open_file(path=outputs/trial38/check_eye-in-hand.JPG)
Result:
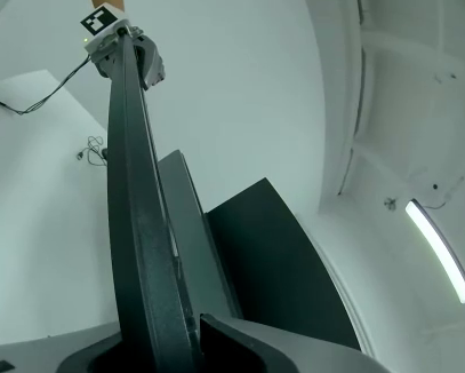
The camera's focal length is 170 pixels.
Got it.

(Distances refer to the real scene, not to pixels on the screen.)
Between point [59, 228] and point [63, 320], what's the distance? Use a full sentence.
The distance separating point [59, 228] and point [63, 320] is roughly 7.6 inches.
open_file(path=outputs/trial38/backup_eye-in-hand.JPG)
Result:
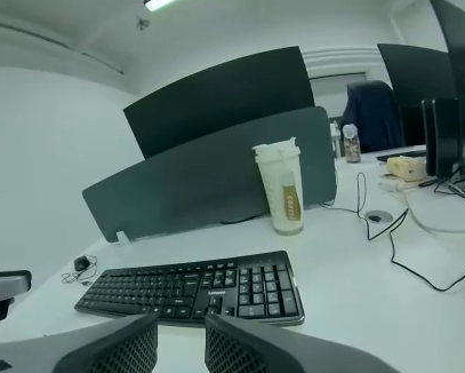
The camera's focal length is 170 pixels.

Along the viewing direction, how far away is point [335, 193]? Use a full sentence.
The distance from the camera to point [335, 193] is 18.2 inches.
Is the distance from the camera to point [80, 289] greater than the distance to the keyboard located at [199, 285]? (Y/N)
Y
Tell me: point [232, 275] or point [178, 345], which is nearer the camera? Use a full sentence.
In the comparison between point [232, 275] and point [178, 345], the closer to the camera is point [178, 345].
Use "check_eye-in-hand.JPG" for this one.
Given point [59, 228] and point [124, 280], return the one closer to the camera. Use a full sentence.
Of point [124, 280] and point [59, 228], the one nearer the lens is point [124, 280].
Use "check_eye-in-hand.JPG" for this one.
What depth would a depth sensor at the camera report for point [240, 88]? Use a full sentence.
Point [240, 88] sits 58.9 inches from the camera.
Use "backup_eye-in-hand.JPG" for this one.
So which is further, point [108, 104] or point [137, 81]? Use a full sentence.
Between point [137, 81] and point [108, 104], the one that lies farther from the camera is point [137, 81].
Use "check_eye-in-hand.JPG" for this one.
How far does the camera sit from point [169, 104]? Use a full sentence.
The depth at point [169, 104] is 52.3 inches.
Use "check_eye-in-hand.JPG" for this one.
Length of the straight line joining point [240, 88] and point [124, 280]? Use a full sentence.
The segment joining point [240, 88] and point [124, 280] has a length of 66.7 inches.
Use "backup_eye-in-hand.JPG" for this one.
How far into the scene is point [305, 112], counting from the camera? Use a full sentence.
Point [305, 112] sits 16.5 inches from the camera.
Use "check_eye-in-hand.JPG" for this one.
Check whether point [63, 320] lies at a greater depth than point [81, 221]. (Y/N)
N
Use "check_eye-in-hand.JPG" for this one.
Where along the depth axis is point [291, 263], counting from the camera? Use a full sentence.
The camera sees point [291, 263] at a depth of 15.6 inches.
